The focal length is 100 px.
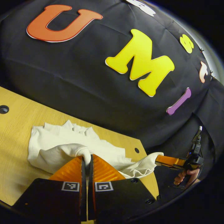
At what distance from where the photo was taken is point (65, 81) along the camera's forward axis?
38.4 centimetres

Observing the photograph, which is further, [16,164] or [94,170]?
[16,164]

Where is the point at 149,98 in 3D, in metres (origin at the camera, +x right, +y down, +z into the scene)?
(0.227, -0.093, 0.567)

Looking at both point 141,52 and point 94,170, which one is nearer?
point 94,170

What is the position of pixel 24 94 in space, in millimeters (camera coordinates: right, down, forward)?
(-434, -109, 353)

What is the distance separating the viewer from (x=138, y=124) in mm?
705

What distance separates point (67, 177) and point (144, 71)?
53.8 centimetres

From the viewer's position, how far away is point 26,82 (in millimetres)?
321

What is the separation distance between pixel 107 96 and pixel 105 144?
286 mm

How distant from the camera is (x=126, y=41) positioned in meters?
0.34

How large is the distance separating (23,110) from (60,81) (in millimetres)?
227

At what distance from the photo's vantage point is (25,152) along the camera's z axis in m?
0.20

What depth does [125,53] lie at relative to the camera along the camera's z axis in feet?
1.24

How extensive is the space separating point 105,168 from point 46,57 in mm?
456

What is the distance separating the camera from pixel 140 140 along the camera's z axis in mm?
871

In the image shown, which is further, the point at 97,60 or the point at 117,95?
the point at 117,95

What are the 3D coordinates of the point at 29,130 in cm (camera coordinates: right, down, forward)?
(-30.3, 8.2, 26.8)

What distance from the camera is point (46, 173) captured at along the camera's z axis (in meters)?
0.20

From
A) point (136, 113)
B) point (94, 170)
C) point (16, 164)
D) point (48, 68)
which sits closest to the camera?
point (94, 170)

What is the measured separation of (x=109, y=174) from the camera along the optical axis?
8.6cm

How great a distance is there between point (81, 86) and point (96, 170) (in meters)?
0.42

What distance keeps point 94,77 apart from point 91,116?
0.25m

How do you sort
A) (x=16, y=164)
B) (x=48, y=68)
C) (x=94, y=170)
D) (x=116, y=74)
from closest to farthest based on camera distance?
(x=94, y=170) < (x=16, y=164) < (x=48, y=68) < (x=116, y=74)
